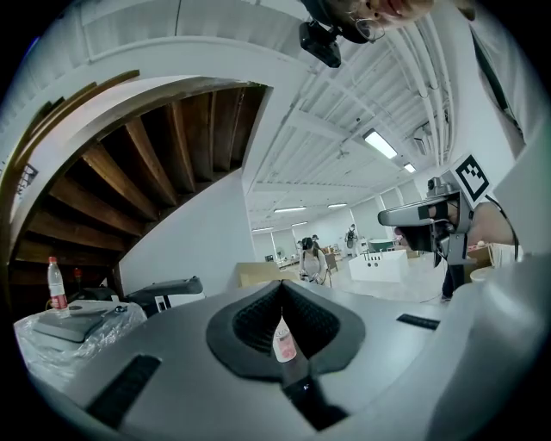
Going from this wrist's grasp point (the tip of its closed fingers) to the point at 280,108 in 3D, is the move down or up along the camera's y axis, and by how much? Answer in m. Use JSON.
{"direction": "up", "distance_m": 1.022}

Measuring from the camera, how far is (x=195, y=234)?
54.57 inches

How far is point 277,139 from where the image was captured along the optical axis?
133.4cm

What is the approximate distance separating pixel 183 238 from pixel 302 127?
1.848 m

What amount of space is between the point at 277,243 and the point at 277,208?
7.322 ft

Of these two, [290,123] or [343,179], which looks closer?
[290,123]

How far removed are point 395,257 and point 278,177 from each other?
142.22 inches

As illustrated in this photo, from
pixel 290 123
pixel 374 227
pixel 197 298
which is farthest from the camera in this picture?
pixel 374 227

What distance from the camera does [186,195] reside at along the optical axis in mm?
1387

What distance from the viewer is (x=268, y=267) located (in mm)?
1656

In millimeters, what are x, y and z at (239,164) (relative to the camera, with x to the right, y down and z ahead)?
(-582, -796, 1826)

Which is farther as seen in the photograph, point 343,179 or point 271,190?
point 343,179

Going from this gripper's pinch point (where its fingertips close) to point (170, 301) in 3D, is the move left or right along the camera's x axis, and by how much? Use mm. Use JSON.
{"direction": "left", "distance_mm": 846}

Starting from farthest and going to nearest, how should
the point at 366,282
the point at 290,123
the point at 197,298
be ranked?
the point at 366,282
the point at 290,123
the point at 197,298

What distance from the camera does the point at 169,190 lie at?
1027 millimetres

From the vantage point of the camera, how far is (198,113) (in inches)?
26.49

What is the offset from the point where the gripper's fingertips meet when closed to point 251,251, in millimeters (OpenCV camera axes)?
(-369, 411, 1593)

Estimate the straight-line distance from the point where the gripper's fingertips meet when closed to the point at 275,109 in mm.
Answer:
1313

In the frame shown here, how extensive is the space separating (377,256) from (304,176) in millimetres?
3063

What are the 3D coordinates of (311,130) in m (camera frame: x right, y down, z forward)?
(0.376, -1.004, 1.301)

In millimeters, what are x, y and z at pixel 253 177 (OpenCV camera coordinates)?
(-398, -653, 1997)

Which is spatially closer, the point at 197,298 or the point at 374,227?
the point at 197,298

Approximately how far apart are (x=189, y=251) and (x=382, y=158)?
12.313ft

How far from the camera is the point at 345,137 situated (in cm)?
150.6

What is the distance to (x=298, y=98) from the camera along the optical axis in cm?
87.3

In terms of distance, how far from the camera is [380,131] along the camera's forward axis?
164.7 cm

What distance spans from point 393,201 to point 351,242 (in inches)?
103.45
